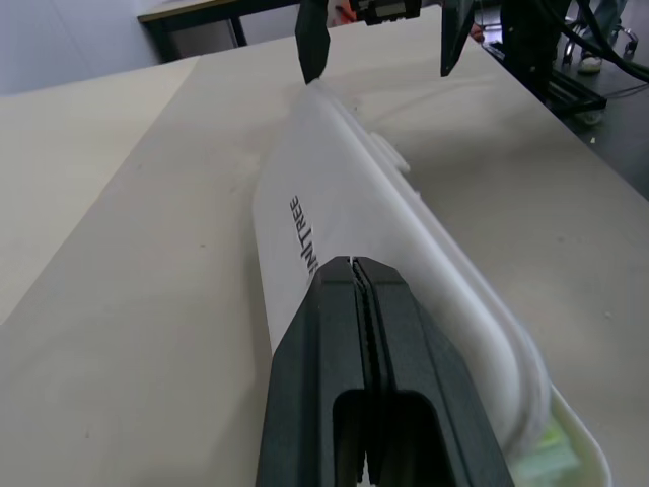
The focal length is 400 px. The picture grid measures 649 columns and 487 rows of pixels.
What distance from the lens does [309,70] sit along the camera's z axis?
0.823ft

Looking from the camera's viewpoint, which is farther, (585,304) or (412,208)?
(585,304)

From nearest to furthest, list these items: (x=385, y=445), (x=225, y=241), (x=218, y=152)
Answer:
(x=385, y=445), (x=225, y=241), (x=218, y=152)

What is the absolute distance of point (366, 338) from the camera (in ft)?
0.221

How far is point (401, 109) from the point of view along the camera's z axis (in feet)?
1.119

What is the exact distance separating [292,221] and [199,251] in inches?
4.00

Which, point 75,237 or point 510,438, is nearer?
point 510,438

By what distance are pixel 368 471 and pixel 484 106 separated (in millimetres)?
317

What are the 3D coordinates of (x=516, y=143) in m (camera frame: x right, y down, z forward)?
(0.131, -0.069, 0.269)

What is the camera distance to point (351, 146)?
0.485 ft

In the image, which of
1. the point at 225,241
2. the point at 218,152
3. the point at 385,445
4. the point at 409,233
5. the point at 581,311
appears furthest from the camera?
the point at 218,152

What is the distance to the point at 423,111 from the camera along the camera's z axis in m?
0.330

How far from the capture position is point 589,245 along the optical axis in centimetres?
18.9

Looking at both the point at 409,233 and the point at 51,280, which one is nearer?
the point at 409,233

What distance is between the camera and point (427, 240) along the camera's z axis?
10.2 cm

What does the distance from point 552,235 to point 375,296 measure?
0.164 m

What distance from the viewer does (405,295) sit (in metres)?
0.073

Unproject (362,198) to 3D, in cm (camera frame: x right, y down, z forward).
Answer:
(1.2, -1.5, 12.8)

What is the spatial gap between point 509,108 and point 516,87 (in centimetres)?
3.9

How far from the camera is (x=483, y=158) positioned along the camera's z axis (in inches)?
10.26

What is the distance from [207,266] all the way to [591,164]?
235 millimetres

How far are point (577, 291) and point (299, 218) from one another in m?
0.124

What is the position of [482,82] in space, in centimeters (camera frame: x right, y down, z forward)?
(14.1, -14.4, 35.2)
